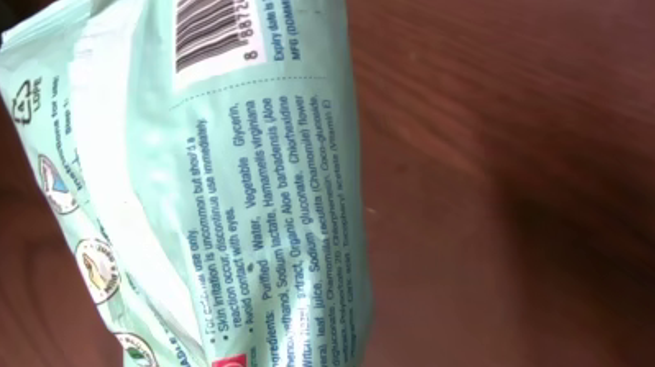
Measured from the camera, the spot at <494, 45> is 389 mm away.
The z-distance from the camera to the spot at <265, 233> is 74 mm.
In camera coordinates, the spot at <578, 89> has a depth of 359 mm.
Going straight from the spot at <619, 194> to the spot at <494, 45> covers 132 mm.
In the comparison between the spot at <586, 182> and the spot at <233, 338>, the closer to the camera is the spot at <233, 338>.
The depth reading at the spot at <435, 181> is 349 mm.
